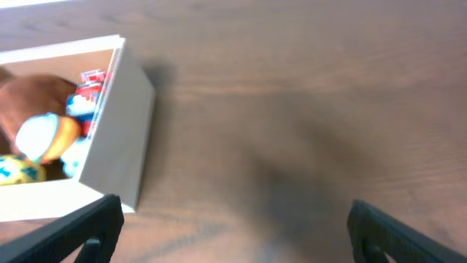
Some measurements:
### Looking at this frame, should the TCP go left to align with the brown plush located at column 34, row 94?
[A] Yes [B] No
[A] Yes

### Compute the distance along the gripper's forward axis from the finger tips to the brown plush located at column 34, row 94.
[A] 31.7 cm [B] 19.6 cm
[B] 19.6 cm

